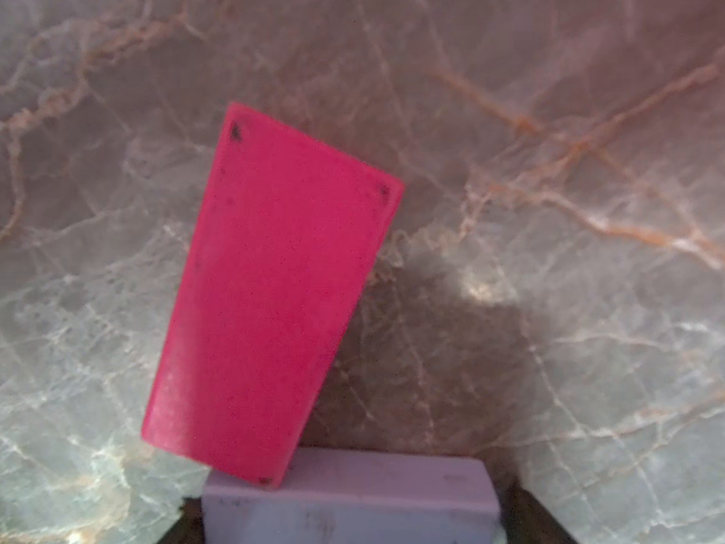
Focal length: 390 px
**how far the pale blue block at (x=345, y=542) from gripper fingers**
15 millimeters

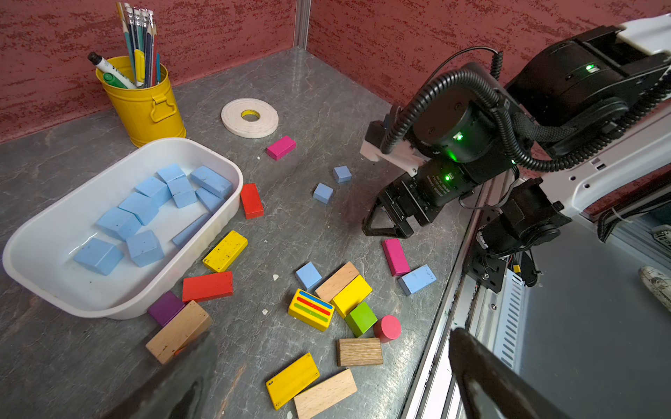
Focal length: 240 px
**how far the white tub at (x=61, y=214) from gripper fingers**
388 millimeters

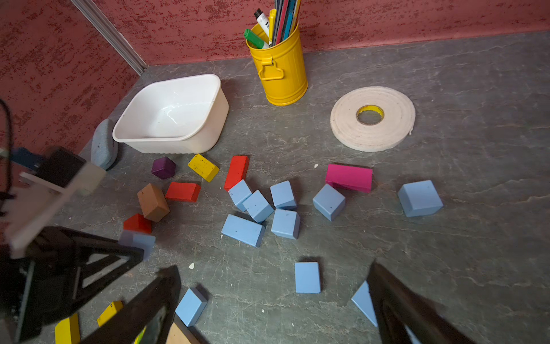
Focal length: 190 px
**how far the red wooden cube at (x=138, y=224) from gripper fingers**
322 millimeters

